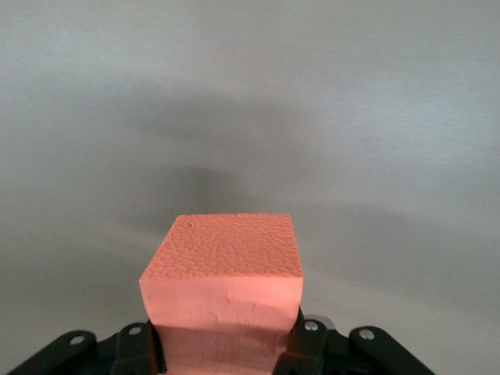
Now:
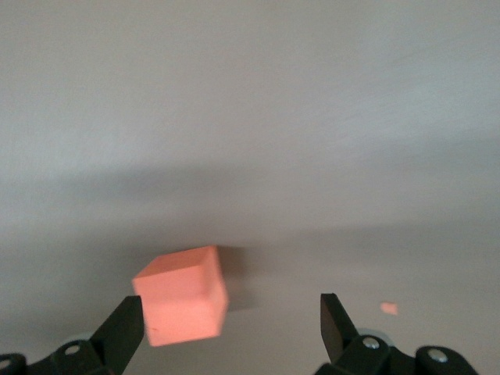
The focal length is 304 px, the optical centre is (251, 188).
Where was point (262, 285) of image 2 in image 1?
[110, 240]
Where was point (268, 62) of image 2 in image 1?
[152, 28]
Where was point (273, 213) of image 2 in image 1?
[130, 179]
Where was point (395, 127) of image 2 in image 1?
[260, 132]
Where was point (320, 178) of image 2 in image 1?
[179, 159]
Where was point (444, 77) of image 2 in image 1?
[319, 96]
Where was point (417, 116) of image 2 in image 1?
[283, 128]
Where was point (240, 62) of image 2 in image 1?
[125, 20]
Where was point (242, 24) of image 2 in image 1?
out of view
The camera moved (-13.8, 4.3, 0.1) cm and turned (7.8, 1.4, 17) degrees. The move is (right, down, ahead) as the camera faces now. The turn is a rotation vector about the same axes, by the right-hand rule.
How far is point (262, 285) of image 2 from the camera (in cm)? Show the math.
Match in image 1: (110, 240)
Lens distortion: small
Without the rotation = (110, 240) rotated by (-7.8, -1.4, -17) degrees = (124, 327)
Parallax in x = 124 - 262 = -138 px
Pixels from centre = 124 - 251 = -127 px
Depth = (focal length * move right - pixels from centre * move ahead) / parallax = (304 * (-13.8) - (-127) * 0.1) / (-138) = (-4195.2 - (-12.7)) / (-138) = -4182.5 / (-138) = 30.3 cm
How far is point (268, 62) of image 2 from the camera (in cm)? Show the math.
Match in image 1: (152, 28)
Lens distortion: small
Without the rotation = (152, 28) rotated by (-7.8, -1.4, -17) degrees = (114, 110)
Parallax in x = 114 - 268 = -154 px
Pixels from centre = 114 - 251 = -137 px
Depth = (focal length * move right - pixels from centre * move ahead) / parallax = (304 * (-13.8) - (-137) * 0.1) / (-154) = (-4195.2 - (-13.7)) / (-154) = -4181.5 / (-154) = 27.2 cm
